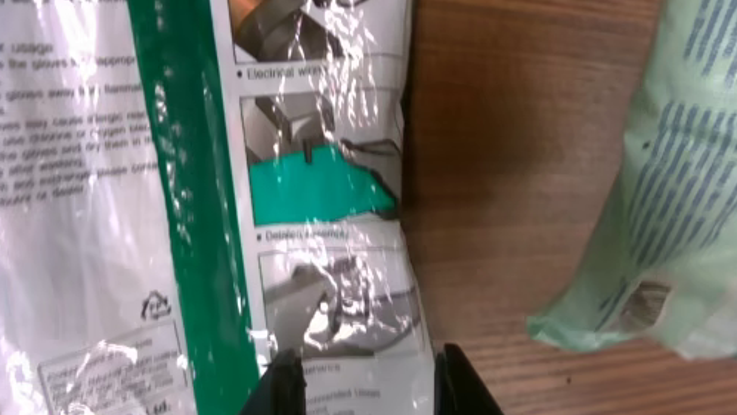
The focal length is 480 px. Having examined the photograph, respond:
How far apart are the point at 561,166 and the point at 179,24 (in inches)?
5.58

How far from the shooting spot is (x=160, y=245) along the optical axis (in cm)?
13.7

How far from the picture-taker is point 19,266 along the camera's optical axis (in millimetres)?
121

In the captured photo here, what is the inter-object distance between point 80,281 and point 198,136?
0.049 metres

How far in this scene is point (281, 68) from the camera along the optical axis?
0.445ft

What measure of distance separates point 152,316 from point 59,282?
25 mm

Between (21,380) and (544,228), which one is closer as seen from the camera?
(21,380)

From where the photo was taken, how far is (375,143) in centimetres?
14.2

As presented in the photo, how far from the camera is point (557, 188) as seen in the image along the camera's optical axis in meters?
0.186

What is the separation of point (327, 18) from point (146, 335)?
0.104 metres

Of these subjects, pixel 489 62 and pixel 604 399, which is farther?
pixel 604 399

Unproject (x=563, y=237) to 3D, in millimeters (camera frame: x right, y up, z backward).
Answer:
(79, -12, -192)

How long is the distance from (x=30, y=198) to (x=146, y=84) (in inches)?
1.57

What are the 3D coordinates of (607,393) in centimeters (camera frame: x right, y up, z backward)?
(11.2, -8.7, -22.0)

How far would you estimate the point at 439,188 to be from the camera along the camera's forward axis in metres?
0.171

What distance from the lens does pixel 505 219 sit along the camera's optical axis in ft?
0.598

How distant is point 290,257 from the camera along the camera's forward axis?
147 millimetres

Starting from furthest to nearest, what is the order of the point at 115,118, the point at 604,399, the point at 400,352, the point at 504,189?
the point at 604,399 → the point at 504,189 → the point at 400,352 → the point at 115,118

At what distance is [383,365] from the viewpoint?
15.9cm

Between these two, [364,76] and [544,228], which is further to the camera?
[544,228]

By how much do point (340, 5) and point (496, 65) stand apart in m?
0.063

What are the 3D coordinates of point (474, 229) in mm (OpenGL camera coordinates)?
(40, -8, -179)

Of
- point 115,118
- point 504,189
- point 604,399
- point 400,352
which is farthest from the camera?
point 604,399
